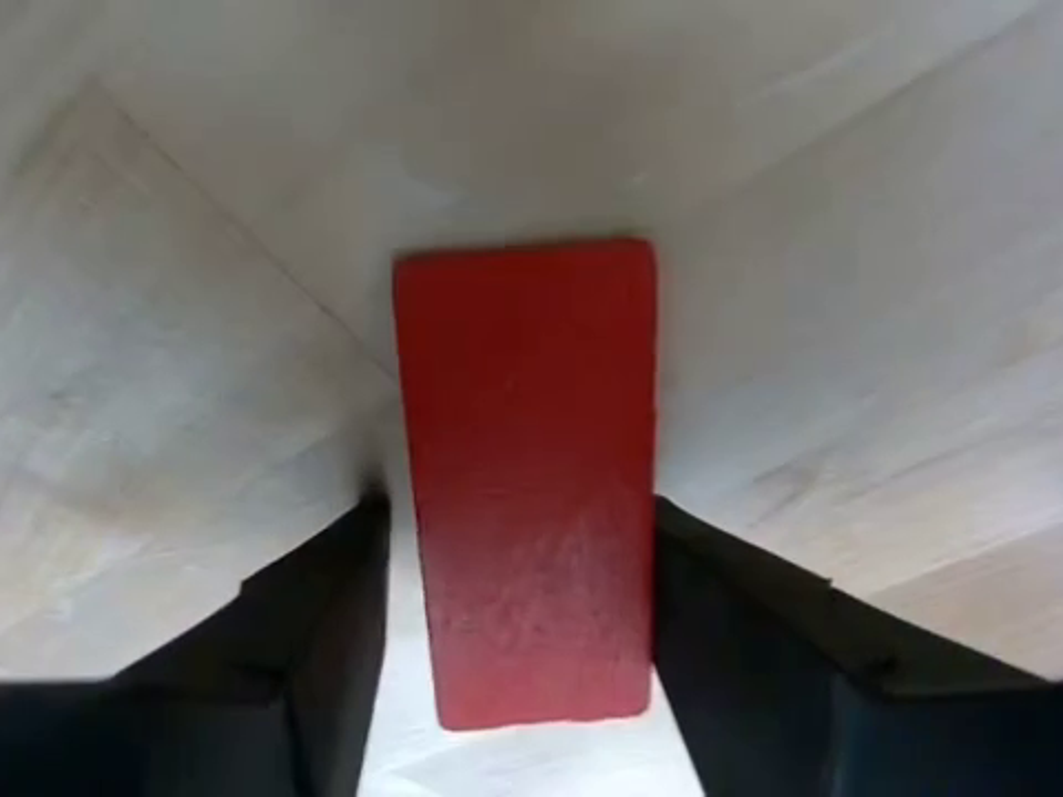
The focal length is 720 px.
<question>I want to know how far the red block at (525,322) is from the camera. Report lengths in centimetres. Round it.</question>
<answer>7 cm</answer>
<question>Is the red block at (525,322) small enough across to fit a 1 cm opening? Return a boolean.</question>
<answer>false</answer>
